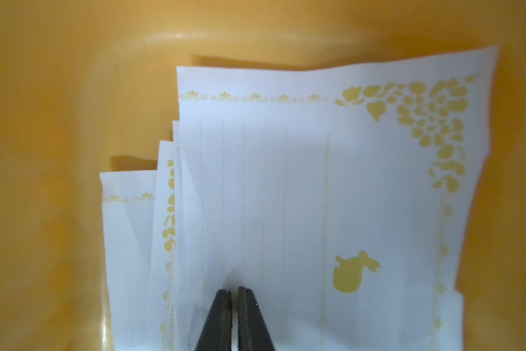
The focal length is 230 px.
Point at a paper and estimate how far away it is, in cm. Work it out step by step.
Position in the image: (332, 162)
Endpoints: (184, 213), (468, 209)
Span in the image = √((468 - 184)² + (213 - 209)²) = 284 px
Physical span ≈ 11.1 cm
Distance from the camera = focal length × physical span / span in the image = 230 × 11.1 / 284 = 9.0 cm
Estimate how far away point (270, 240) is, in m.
0.09
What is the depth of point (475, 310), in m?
0.09
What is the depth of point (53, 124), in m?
0.08
